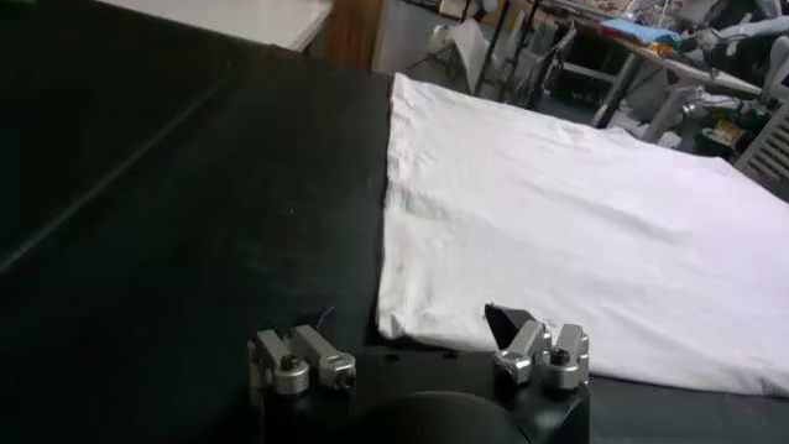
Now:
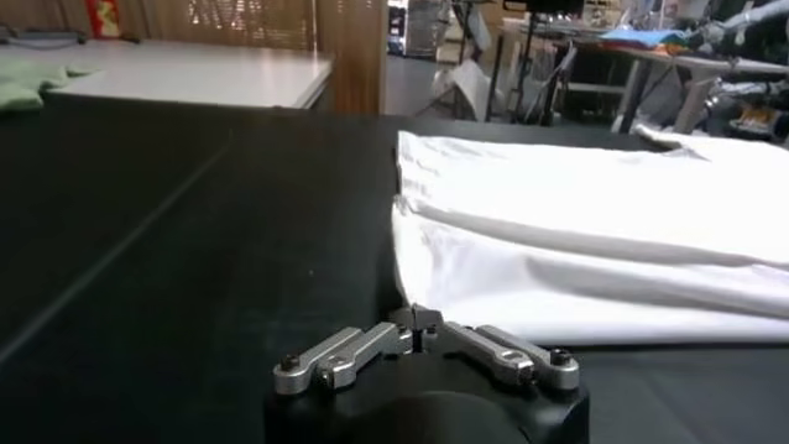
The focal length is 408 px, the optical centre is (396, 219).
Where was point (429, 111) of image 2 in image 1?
[424, 66]
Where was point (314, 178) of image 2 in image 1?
[305, 126]
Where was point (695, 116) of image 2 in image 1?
[670, 120]
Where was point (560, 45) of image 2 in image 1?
[562, 23]
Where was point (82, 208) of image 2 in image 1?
[87, 119]
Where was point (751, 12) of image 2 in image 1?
[746, 26]
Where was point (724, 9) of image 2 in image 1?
[724, 16]
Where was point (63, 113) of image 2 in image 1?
[57, 12]
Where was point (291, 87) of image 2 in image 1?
[289, 24]
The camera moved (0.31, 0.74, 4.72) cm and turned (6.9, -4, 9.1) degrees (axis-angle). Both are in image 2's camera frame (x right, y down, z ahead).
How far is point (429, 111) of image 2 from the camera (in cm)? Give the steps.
Match in image 1: (424, 66)
Lens distortion: small
Without the rotation = (424, 66) rotated by (-6.9, 4, -9.1) degrees = (431, 114)
Shift in y = 114 - 111 = 3 px, too small to triangulate
Depth by eye ≈ 353.8 cm
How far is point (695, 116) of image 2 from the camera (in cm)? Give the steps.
Match in image 1: (670, 120)
Lens distortion: small
Without the rotation = (670, 120) rotated by (-6.9, 4, -9.1) degrees = (689, 122)
Shift in x = 689 - 695 = -6 px, too small to triangulate
Depth by eye ≈ 157.8 cm
